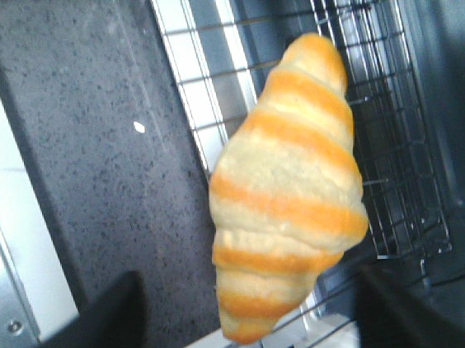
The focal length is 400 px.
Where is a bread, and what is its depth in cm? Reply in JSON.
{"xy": [285, 182], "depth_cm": 17.5}
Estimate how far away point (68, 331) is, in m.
0.09
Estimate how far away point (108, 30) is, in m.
0.25
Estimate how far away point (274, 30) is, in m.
0.29
